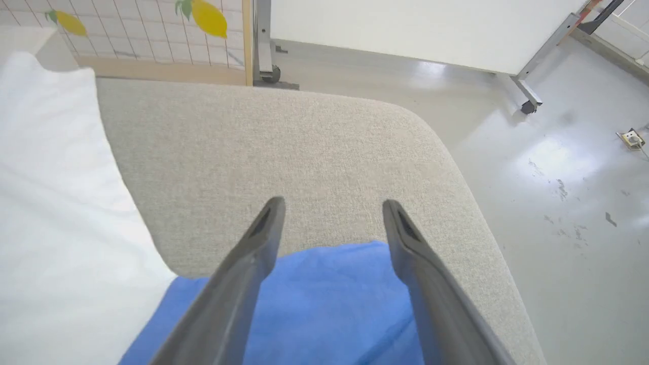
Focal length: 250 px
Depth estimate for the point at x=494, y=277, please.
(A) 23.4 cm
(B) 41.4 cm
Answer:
A
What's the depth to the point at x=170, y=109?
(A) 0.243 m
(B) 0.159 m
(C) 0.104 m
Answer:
A
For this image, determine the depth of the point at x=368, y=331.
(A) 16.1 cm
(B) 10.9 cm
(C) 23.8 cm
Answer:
A
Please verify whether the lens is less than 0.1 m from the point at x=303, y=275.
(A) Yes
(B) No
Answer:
B
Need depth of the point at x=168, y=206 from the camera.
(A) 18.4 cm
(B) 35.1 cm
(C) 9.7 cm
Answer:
A
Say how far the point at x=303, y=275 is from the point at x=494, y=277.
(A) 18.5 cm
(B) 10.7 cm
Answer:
A
